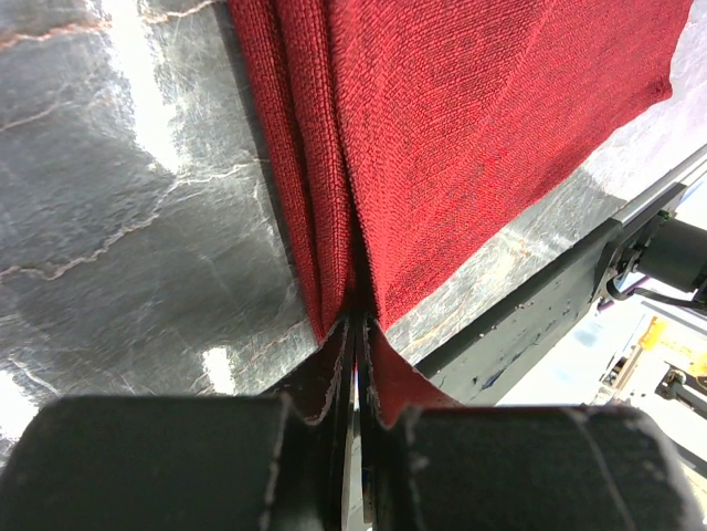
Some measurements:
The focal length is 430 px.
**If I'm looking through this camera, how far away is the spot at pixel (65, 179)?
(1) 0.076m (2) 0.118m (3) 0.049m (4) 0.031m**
(1) 0.076m

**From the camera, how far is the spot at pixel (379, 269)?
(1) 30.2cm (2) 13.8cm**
(2) 13.8cm

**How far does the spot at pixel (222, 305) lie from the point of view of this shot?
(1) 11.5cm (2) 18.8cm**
(1) 11.5cm

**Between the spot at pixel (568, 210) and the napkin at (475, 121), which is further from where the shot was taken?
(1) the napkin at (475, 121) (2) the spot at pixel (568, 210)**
(2) the spot at pixel (568, 210)

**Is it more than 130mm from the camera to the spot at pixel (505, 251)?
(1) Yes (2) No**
(1) Yes

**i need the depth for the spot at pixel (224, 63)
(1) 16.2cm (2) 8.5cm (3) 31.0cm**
(2) 8.5cm

